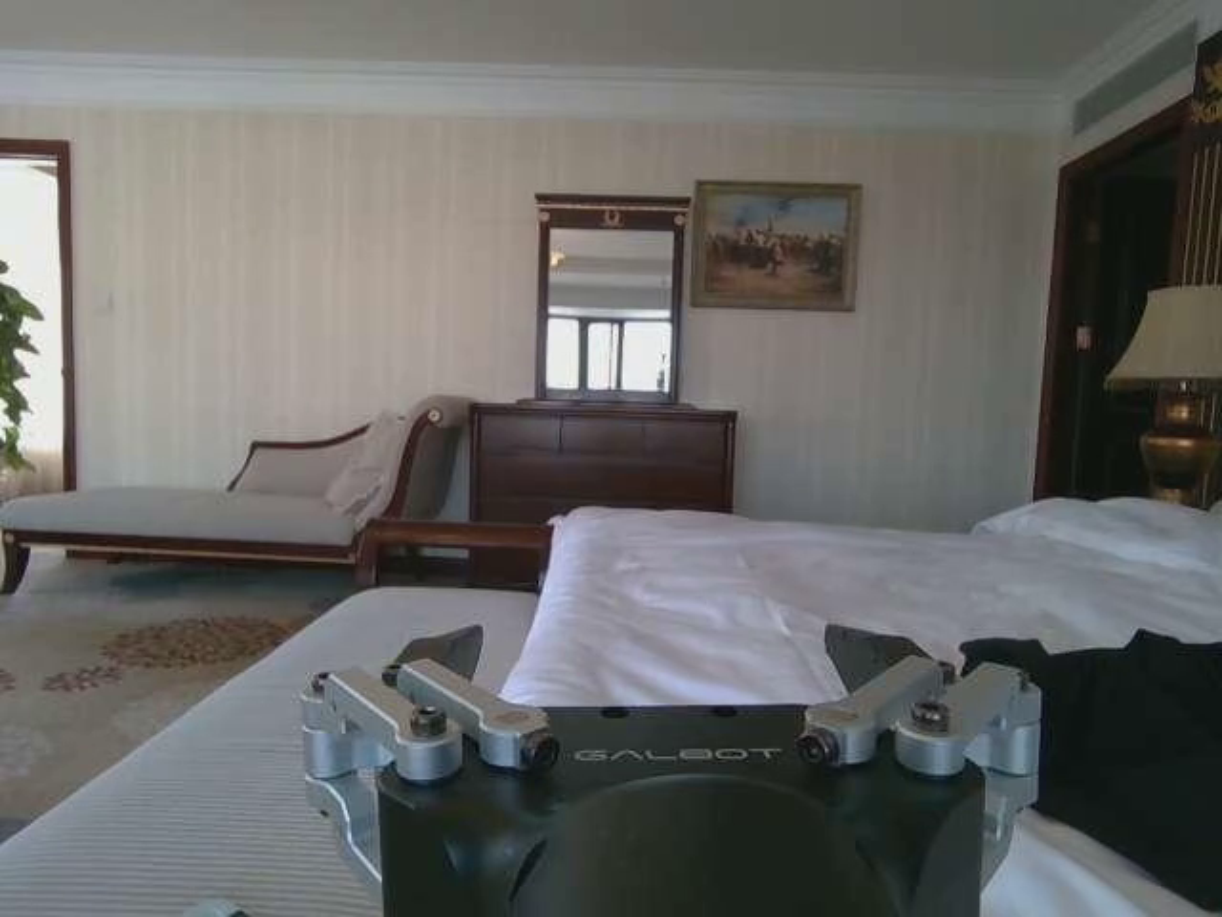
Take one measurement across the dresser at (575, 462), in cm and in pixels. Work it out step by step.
Actual span ~ 110.9 cm
Edges: (472, 462), (732, 462)
Apparent span = 732 - 472 = 260 px
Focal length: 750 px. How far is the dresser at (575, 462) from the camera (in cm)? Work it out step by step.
Distance from the camera = focal length * actual span / apparent span = 750 * 110.9 / 260 = 319.9 cm
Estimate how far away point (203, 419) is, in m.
3.704
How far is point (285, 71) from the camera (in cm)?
355.2
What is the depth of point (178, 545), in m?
3.022
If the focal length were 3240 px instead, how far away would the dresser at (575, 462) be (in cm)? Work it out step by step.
Distance from the camera = focal length * actual span / apparent span = 3240 * 110.9 / 260 = 1382.0 cm
